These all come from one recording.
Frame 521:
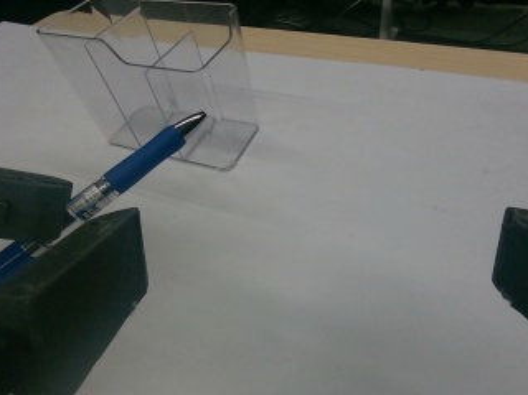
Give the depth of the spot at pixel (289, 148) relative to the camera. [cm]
28.6
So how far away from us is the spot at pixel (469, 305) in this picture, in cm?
18.5
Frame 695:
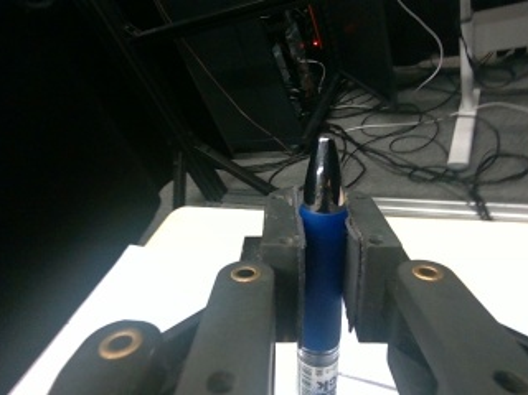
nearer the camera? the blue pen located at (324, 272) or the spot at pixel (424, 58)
blue pen located at (324, 272)
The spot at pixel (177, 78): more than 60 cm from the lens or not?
yes
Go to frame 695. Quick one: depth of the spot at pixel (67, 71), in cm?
104.6
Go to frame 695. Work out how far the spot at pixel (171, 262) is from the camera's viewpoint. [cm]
44.6
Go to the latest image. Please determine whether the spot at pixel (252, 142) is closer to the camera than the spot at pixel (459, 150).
no
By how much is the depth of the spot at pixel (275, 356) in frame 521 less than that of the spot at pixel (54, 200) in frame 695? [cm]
84.6
